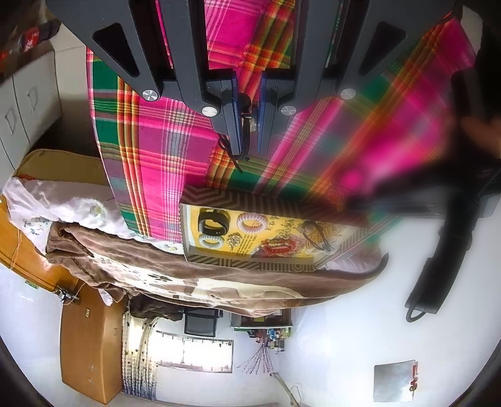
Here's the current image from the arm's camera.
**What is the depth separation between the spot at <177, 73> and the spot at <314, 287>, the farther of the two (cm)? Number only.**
73.7

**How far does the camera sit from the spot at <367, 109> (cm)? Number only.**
16.9

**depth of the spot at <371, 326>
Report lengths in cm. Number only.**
108.6

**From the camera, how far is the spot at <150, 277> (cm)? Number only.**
94.2

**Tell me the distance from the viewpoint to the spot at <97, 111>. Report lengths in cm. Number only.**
16.1

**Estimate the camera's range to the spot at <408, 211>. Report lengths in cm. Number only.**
15.9

